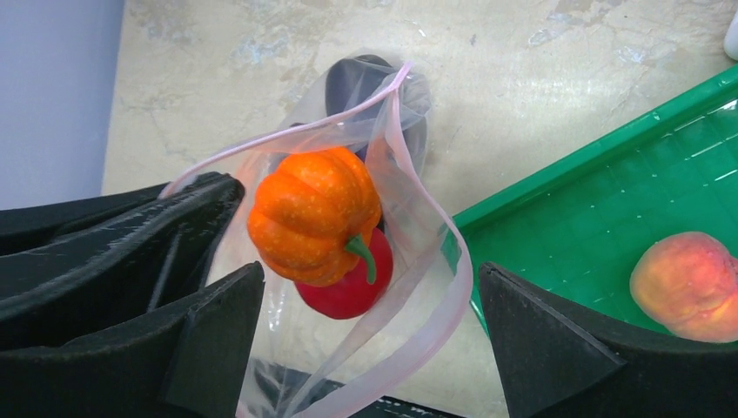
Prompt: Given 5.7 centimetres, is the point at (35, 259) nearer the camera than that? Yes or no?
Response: no

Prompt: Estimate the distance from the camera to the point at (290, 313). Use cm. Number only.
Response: 42.5

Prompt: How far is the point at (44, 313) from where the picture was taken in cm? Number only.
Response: 8.9

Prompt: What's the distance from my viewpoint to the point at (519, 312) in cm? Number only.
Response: 10.8

